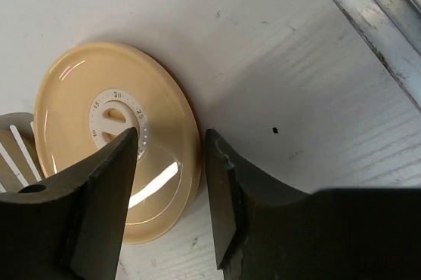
In this wrist-cam shot, is the lunch-box lid seen at (104,95) right of the fingers? Yes or no?
No.
Advance the TCP 10 millimetres along its approach direction: would it remain short of the lunch-box lid seen at (104,95)? Yes or no?
Yes.
